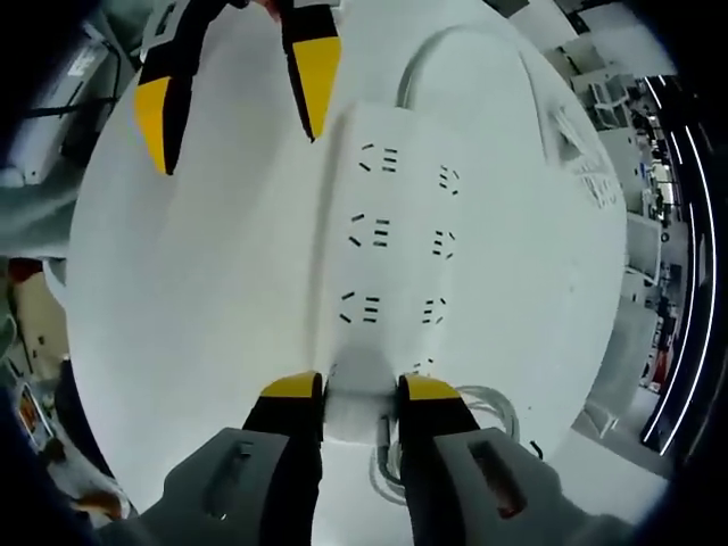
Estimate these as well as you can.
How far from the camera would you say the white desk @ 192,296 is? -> 13.8 cm
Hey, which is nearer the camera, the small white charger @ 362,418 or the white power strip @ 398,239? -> the small white charger
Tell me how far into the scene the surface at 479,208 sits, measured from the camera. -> 19.9 cm
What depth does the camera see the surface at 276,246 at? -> 15.3 cm
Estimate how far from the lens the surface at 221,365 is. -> 14.9 cm
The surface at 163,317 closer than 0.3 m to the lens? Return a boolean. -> true
